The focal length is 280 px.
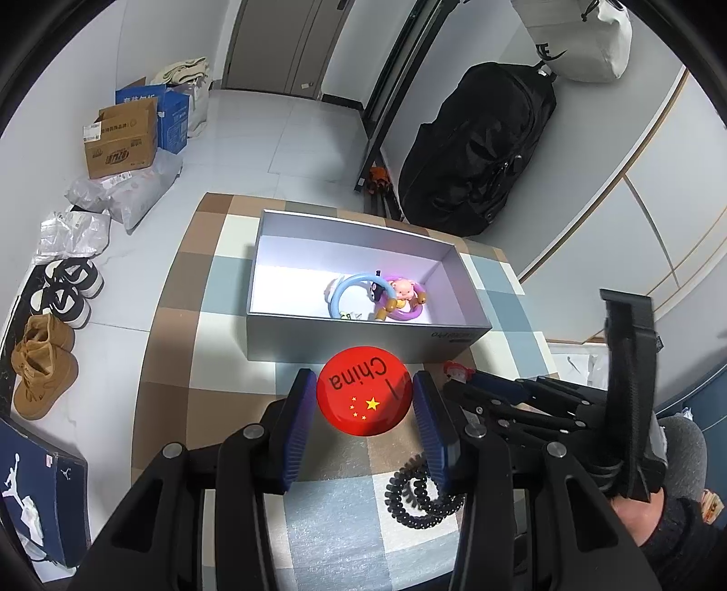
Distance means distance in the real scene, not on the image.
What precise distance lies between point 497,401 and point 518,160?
0.465 m

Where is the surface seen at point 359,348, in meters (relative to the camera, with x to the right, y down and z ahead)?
(-0.001, 0.017, 0.127)

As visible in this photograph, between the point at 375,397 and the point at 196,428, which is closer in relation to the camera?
the point at 375,397

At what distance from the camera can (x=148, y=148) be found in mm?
605

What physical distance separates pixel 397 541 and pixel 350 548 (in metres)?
0.035

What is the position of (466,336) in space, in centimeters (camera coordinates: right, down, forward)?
(8.2, 2.1, 20.9)

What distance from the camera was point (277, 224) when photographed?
207mm

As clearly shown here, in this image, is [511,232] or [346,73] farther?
[346,73]

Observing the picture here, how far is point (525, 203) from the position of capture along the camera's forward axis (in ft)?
1.552

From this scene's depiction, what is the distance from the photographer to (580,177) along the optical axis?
33.6cm

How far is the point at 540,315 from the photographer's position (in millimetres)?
662

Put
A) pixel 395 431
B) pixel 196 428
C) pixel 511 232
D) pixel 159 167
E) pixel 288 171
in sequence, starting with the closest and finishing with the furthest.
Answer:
pixel 196 428
pixel 395 431
pixel 511 232
pixel 159 167
pixel 288 171

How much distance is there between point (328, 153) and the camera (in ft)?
4.195

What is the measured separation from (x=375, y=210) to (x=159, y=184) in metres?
0.824

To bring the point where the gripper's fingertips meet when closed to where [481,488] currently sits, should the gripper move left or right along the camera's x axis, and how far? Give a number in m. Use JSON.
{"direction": "right", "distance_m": 0.029}

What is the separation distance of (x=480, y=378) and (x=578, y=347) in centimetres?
120.7

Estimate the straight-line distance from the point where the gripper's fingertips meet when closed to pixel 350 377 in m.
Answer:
0.013

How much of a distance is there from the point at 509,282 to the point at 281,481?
1.299 ft

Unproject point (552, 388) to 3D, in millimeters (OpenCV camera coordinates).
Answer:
(154, 63, 183)

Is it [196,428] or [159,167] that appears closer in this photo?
[196,428]

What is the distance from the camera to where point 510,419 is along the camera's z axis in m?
0.145

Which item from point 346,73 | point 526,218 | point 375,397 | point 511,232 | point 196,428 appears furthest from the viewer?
point 346,73

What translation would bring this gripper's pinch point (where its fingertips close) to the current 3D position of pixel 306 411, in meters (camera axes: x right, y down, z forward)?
(-0.021, 0.003, -0.032)

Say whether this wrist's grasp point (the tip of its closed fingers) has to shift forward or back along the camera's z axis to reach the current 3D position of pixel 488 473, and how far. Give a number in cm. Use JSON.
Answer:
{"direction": "back", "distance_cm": 7.2}

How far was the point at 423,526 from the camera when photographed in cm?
15.1

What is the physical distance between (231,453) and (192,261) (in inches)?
8.15

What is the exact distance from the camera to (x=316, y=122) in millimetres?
1502
